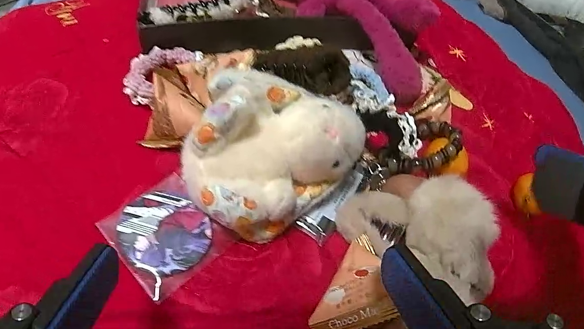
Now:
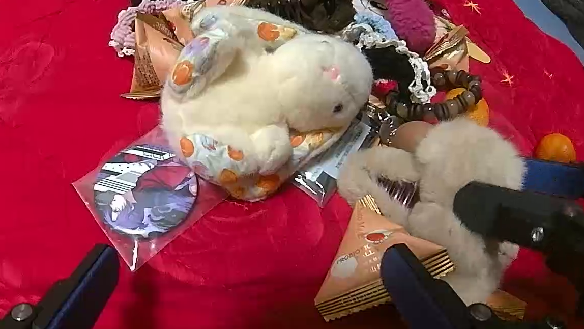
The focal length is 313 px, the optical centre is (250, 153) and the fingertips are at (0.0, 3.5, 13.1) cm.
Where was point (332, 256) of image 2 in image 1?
[326, 287]
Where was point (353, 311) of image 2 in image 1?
out of view
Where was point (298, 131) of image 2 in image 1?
[300, 182]
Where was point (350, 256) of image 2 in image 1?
[340, 288]
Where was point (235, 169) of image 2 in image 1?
[249, 216]
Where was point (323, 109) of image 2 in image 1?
[323, 164]
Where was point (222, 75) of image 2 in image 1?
[239, 135]
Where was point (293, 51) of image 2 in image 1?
[298, 114]
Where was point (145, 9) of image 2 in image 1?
[157, 59]
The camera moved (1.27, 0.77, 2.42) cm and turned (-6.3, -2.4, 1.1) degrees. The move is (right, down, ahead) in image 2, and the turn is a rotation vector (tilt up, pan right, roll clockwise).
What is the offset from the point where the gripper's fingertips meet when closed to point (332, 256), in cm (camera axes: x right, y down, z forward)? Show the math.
Same point in image 1: (326, 287)
Lens distortion: too large to triangulate
Depth by eye ≈ 13.8 cm
Right of the camera ≈ 3.9 cm
Down from the camera ≈ 4.8 cm
Offset = (right, down, depth) − fingertips = (3.9, 4.8, 13.8) − (0.0, 3.5, 13.1) = (3.9, 1.3, 0.7) cm
Would the fingertips close on that exact spot? maybe
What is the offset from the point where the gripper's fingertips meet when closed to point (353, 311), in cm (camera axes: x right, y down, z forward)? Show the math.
Same point in image 1: out of view, so can't triangulate
Depth by eye ≈ 11.2 cm
Right of the camera ≈ 4.3 cm
Down from the camera ≈ 6.5 cm
Offset = (right, down, depth) − fingertips = (4.3, 6.5, 11.2) − (0.0, 3.5, 13.1) = (4.3, 3.0, -1.9) cm
Would the fingertips close on that exact spot? no
